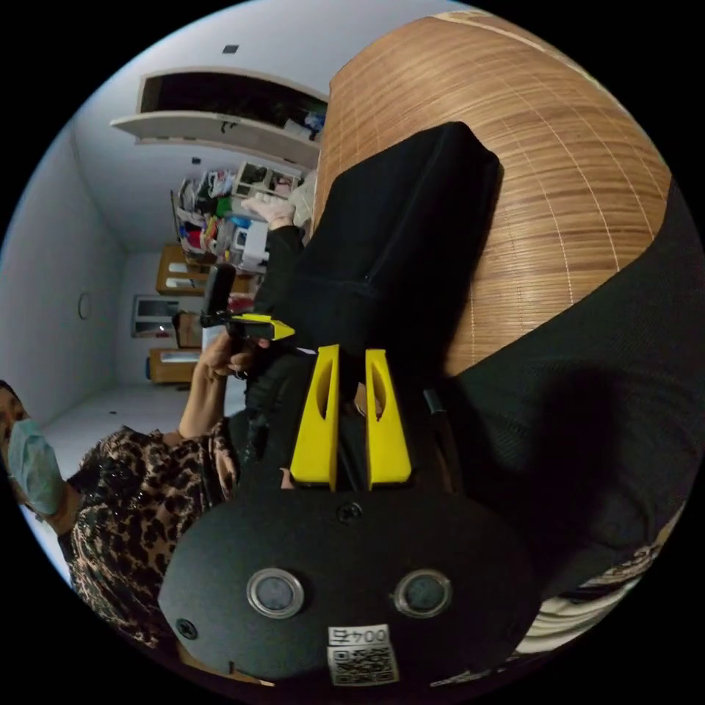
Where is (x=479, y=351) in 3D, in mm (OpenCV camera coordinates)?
(129, -7, 187)

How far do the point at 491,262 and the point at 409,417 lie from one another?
0.627 ft

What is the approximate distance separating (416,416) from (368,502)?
0.04 meters

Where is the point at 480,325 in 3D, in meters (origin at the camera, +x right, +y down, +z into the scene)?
(0.129, -0.033, 0.185)

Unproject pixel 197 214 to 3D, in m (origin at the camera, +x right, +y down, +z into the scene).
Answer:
(-1.812, -1.658, 1.586)

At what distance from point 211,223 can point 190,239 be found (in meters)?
0.75

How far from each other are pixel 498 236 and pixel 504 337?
0.343 feet

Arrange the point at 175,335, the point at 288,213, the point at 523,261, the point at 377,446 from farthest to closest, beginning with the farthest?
the point at 175,335 → the point at 288,213 → the point at 523,261 → the point at 377,446

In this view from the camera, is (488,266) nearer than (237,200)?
Yes

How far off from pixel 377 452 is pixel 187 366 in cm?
463.5

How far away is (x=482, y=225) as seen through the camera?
0.543ft

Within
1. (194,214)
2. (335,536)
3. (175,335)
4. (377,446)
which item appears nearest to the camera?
(335,536)

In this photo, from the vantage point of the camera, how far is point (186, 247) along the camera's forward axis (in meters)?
2.24

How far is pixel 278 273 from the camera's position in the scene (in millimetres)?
490

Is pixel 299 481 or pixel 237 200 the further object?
pixel 237 200

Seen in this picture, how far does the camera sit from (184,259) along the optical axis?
113.79 inches

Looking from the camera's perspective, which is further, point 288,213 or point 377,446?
point 288,213

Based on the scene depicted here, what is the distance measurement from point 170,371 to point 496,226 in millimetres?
4805

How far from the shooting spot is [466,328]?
0.646ft

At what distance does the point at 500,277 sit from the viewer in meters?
0.16

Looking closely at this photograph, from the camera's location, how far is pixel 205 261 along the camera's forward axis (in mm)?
2984

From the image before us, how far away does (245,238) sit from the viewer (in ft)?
6.12

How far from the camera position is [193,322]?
3171 mm
